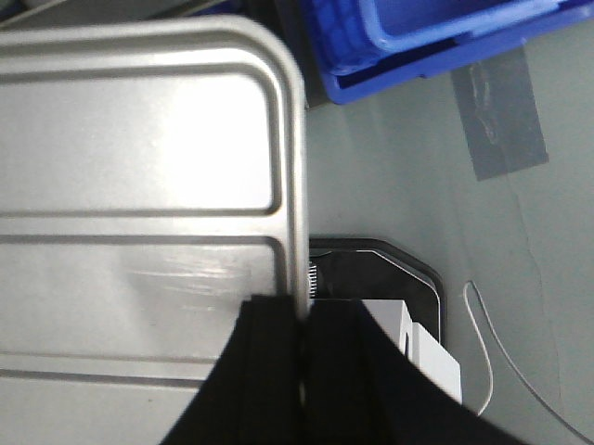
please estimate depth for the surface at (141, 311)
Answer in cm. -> About 14.1cm
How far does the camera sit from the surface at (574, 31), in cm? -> About 92.2cm
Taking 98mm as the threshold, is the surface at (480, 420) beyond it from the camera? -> Nope
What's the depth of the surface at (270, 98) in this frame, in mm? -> About 122mm
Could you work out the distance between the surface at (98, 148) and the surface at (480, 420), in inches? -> About 4.5in
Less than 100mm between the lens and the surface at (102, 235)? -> Nope
